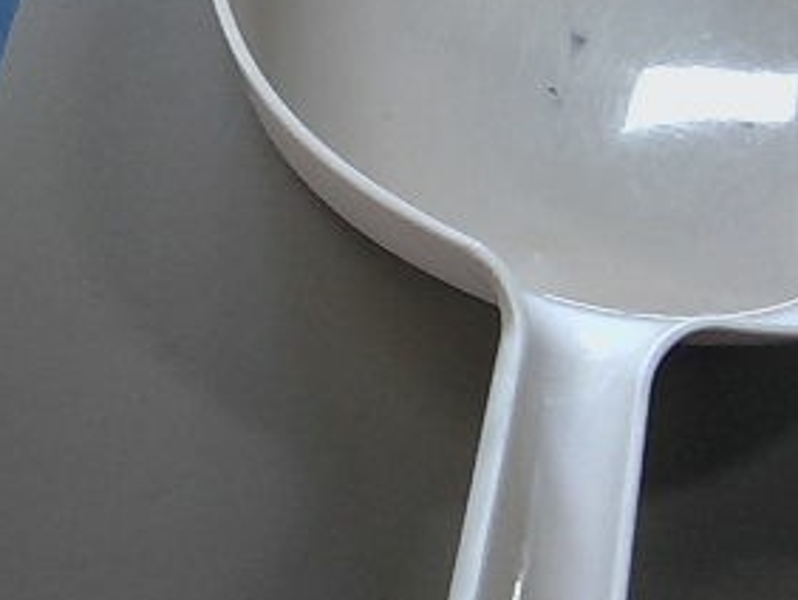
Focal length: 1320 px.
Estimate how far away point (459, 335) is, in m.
0.327
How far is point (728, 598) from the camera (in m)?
0.310
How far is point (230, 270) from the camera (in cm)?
32.9
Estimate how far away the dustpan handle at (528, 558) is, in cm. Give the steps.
Physical size ≈ 3.0 cm
Endpoints: (462, 546), (626, 578)
Apparent size = √((626 - 462)² + (578 - 546)²) = 167 px
Distance from the camera = focal length · physical size / apparent size = 1320 · 3.0 / 167 = 23.7 cm
